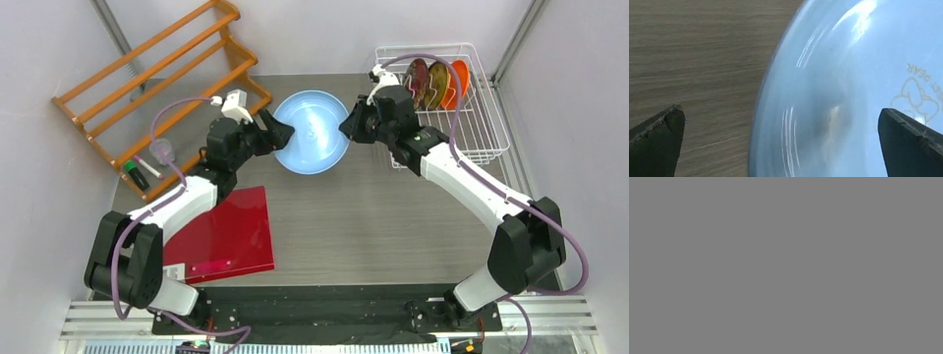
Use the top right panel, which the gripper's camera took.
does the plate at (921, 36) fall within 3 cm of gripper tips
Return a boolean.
false

